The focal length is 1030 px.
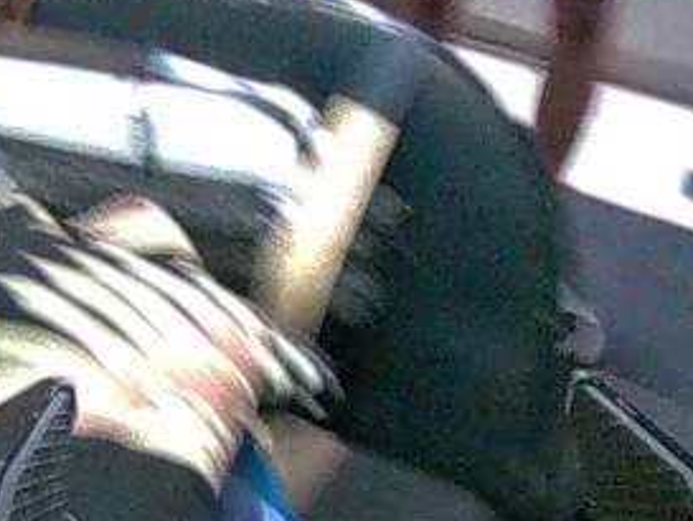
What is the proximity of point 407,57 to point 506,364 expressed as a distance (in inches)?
4.88

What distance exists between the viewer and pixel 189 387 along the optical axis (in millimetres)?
231

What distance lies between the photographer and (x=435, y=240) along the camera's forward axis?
39.9 cm

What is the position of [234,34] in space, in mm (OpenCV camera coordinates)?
(-45, -89, 406)

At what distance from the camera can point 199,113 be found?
1.246ft

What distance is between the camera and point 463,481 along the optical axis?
0.431 meters

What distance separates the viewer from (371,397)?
1.409ft

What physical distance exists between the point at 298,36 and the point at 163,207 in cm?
9.4

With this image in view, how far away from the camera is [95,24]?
407 mm

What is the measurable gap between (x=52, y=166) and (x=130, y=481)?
0.629 ft

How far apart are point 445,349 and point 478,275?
0.109 feet

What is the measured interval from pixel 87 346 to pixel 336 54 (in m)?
0.212

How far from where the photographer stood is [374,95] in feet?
1.272

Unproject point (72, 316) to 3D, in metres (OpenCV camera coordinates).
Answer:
(-0.061, 0.012, 0.224)

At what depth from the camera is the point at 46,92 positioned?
379mm

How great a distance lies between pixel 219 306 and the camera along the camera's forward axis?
25.6 cm

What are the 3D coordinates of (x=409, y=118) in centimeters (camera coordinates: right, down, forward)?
(2.2, -5.3, 39.1)
